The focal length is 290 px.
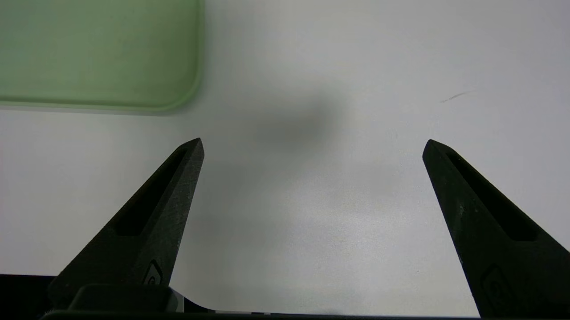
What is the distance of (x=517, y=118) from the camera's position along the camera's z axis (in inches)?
8.96

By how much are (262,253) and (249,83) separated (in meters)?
0.139

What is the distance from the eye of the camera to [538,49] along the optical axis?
0.222 metres

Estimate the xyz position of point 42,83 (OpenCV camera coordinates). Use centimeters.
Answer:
(-19.5, -6.3, 22.8)

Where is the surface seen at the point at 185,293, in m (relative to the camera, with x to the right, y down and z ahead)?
(-0.088, 0.113, 0.246)

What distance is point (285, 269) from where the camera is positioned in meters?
0.243

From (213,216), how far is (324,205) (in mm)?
92

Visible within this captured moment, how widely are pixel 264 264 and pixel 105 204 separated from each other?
14.2 centimetres

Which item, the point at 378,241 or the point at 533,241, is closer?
the point at 533,241

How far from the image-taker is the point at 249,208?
238 mm

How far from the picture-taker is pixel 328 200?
0.775 ft

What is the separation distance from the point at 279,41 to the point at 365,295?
221 millimetres

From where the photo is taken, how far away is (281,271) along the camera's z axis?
0.243 meters

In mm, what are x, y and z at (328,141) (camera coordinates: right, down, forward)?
(33, -17, 232)

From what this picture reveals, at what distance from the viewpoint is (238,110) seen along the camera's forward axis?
0.230 m

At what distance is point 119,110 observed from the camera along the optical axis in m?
0.228

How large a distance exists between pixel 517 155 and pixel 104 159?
33.5cm

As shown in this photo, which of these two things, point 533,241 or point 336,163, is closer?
point 533,241

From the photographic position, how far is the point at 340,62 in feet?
0.740

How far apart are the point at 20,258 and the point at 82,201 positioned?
0.247 ft
